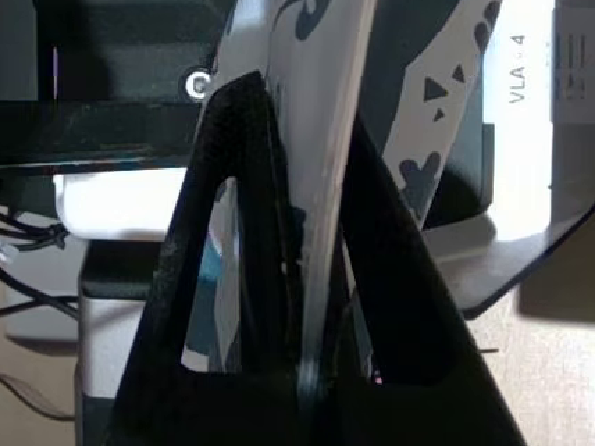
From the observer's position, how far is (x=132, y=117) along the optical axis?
0.165m

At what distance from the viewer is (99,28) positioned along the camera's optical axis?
0.626ft

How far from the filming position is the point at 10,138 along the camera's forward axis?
146mm

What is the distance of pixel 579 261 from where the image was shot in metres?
1.072

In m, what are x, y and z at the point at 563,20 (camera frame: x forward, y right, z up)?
(0.804, 0.234, 0.181)

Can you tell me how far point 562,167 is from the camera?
0.815 metres

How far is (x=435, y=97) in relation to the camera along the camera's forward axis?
145mm

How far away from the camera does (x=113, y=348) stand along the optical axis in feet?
1.528

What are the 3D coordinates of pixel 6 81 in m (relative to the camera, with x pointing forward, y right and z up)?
(0.425, -0.144, 0.070)

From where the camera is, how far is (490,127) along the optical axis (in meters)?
0.825

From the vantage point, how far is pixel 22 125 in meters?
0.147
